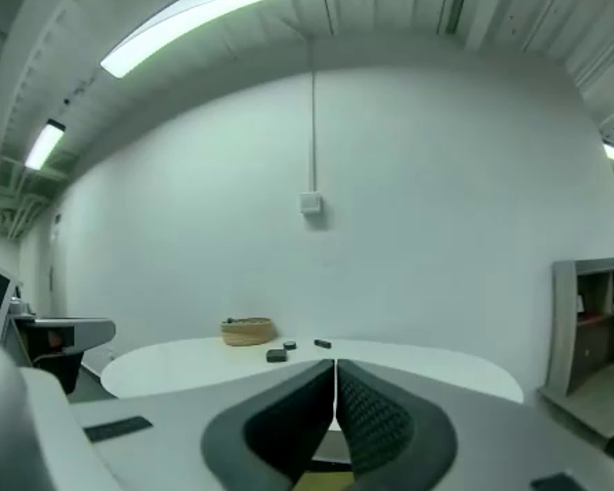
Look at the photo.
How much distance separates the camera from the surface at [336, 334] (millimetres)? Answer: about 811 mm
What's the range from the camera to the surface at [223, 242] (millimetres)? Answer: about 1015 mm
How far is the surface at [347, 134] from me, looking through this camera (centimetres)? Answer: about 91 cm
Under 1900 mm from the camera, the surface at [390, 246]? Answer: yep
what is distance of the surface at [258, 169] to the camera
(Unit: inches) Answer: about 40 in
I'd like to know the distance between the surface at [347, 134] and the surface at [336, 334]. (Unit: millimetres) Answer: about 907 mm
